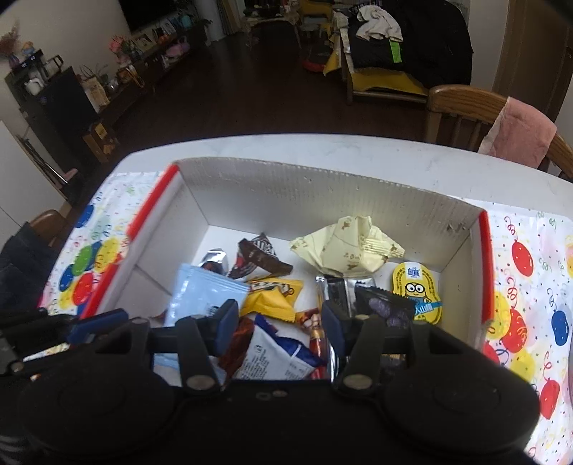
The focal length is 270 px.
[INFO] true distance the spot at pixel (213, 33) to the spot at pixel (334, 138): 434 cm
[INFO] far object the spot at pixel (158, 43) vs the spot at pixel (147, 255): the spot at pixel (158, 43)
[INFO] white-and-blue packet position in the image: (275, 353)
